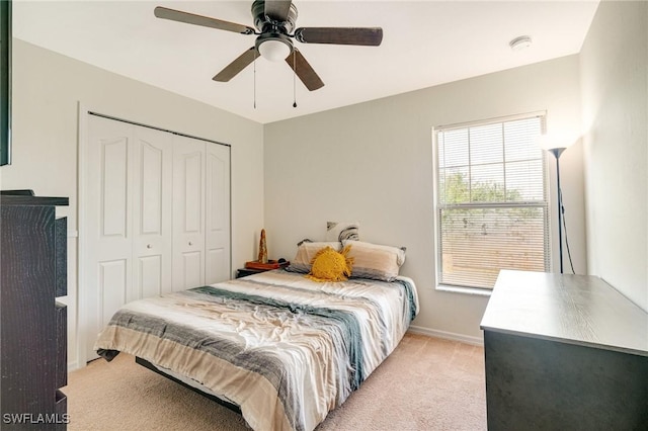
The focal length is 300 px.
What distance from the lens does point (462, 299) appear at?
3029 millimetres

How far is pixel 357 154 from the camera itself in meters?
3.71

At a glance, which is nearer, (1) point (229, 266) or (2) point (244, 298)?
(2) point (244, 298)

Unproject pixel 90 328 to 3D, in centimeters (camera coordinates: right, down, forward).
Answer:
(-206, 100, 267)

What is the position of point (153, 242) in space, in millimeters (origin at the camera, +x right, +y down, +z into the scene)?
(-1786, 281, 3168)

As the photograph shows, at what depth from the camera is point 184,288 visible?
11.4 feet

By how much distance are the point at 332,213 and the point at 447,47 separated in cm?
217

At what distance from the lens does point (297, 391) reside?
144cm

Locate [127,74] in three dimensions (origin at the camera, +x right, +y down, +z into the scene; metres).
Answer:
(-1.88, -1.35, 2.89)

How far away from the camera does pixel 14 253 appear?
0.49m

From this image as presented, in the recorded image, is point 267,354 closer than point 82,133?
Yes

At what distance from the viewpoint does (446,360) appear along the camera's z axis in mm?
2633

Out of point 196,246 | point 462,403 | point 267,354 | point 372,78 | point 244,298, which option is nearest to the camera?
point 267,354

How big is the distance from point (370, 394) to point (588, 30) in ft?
10.1

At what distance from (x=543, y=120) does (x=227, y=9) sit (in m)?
2.79

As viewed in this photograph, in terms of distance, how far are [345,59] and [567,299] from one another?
92.6 inches

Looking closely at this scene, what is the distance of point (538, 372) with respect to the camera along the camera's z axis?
1140 millimetres

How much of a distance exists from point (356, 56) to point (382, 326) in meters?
2.25

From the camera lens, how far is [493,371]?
1213mm

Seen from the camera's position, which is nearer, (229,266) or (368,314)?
(368,314)

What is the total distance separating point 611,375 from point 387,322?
1.53 m

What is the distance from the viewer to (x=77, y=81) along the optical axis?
2.62 meters

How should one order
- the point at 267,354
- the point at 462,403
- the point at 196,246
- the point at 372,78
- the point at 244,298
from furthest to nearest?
the point at 196,246
the point at 372,78
the point at 244,298
the point at 462,403
the point at 267,354
